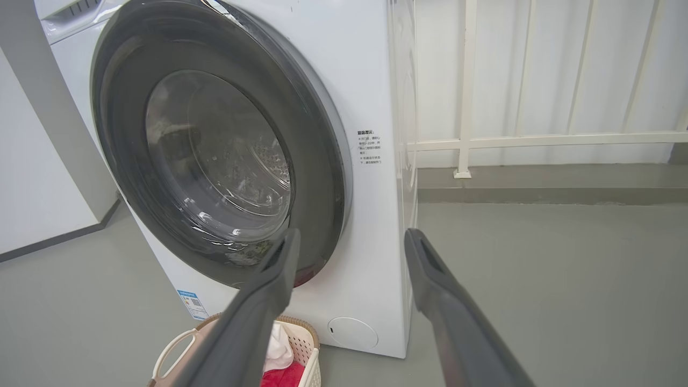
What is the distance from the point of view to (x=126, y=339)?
646mm

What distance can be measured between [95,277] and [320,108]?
115.7cm

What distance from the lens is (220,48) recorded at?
311mm

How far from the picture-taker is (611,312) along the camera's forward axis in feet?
1.655

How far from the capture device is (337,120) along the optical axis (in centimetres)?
32.0

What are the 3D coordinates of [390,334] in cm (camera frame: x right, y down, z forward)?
(8.2, 24.9, 45.6)

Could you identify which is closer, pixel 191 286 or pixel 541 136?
pixel 191 286

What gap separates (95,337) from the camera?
26.14 inches

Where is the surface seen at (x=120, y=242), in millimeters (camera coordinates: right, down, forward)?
(-984, 226, 1132)

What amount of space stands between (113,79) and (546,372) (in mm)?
830

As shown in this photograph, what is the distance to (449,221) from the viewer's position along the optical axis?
0.901 meters

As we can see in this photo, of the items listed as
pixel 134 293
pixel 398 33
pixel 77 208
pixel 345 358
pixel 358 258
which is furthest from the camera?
pixel 77 208

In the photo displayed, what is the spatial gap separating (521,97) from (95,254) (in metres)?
1.761

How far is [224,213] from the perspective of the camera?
0.517 metres

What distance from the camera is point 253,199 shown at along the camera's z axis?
1.596ft

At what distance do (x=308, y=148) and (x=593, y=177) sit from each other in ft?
3.517

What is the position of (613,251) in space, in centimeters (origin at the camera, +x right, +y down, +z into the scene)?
(70.1, 15.6, 65.5)

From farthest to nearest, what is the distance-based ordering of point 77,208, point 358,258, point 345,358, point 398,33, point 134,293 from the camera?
point 77,208 > point 134,293 > point 345,358 > point 358,258 > point 398,33

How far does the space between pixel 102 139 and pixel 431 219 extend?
895mm

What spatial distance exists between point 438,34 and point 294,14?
29.93 inches

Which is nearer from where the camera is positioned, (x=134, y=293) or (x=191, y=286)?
(x=191, y=286)

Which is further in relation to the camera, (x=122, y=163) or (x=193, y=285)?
(x=193, y=285)

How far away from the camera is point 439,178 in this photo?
1030 millimetres
